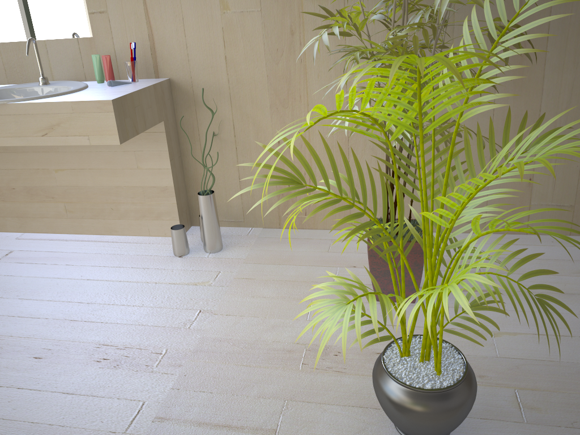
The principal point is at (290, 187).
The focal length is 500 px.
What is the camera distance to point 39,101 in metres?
1.97

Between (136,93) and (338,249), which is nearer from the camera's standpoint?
(136,93)

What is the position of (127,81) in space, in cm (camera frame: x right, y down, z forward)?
(-77, -50, 238)

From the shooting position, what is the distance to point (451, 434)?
1.30 m

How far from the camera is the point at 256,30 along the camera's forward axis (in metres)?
2.22

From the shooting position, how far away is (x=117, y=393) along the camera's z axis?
1522 mm

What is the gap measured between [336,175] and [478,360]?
876 millimetres

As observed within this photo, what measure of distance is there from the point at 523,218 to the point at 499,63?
71 cm

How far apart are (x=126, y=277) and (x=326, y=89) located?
121cm

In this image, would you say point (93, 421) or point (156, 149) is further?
point (156, 149)

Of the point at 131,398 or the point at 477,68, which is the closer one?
the point at 131,398

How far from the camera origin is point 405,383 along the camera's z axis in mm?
1193

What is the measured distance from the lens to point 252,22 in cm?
221

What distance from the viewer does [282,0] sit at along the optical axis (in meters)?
2.16

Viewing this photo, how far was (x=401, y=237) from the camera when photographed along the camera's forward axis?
1116 millimetres

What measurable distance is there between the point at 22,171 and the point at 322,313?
2.08 meters

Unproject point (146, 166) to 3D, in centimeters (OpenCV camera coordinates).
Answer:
(-69, -10, 242)

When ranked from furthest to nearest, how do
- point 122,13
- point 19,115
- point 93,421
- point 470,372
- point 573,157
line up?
1. point 122,13
2. point 573,157
3. point 19,115
4. point 93,421
5. point 470,372

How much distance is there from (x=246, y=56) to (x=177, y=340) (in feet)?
4.12

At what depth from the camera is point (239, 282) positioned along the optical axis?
208 cm

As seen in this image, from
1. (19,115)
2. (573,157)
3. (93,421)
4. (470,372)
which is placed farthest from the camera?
(573,157)

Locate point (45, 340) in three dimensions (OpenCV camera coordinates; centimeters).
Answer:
(-88, 55, 180)

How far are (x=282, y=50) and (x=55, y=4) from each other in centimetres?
111
